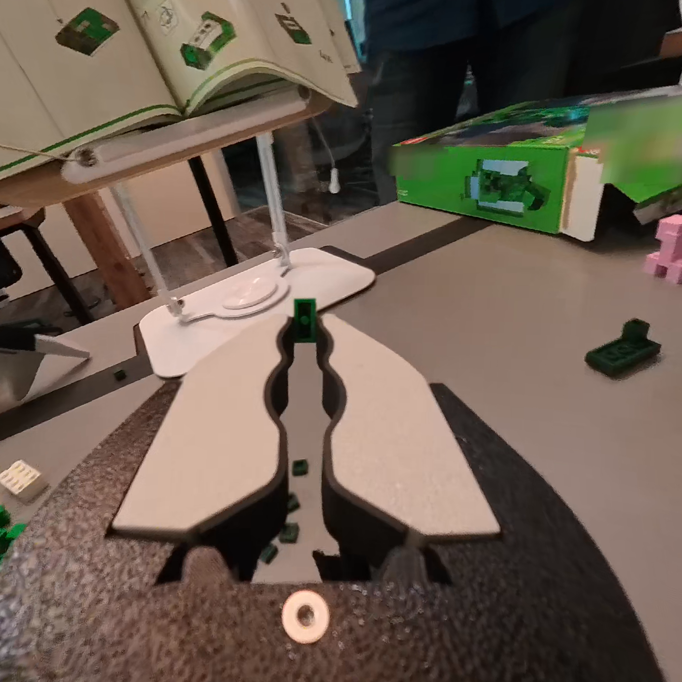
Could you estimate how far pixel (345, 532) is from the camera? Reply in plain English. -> The distance between the lens and pixel (345, 532) is 0.073m.
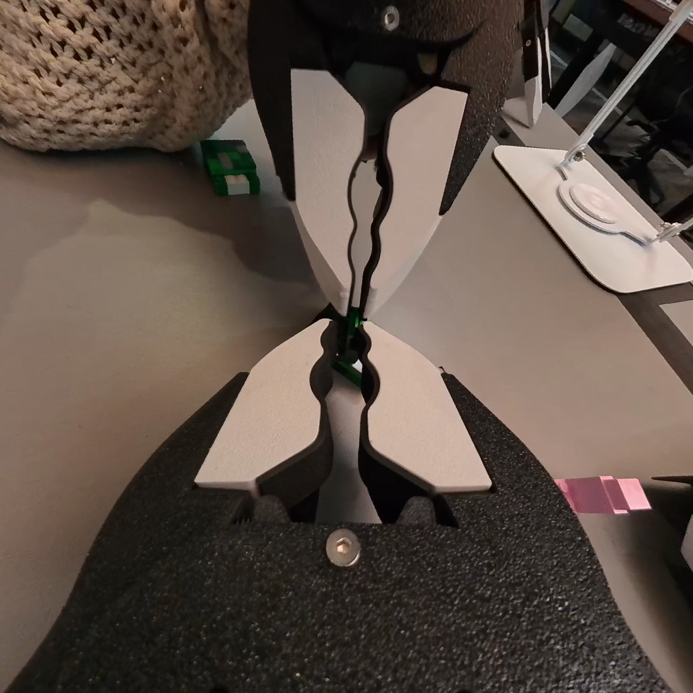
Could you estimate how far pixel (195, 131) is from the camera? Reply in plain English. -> The distance between the lens and pixel (195, 131) is 0.196m.
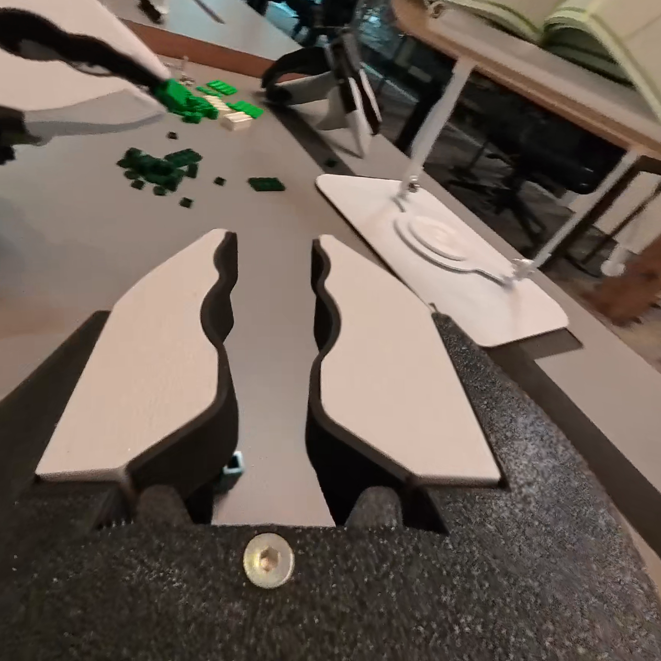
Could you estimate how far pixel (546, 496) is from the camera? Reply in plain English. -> The distance between the lens and pixel (546, 496) is 0.069m.
